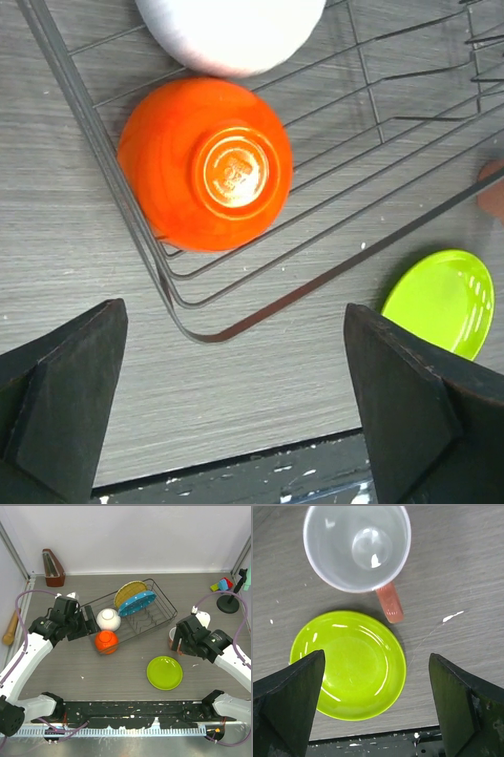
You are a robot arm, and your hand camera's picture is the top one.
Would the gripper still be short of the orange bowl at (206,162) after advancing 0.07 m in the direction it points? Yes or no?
yes
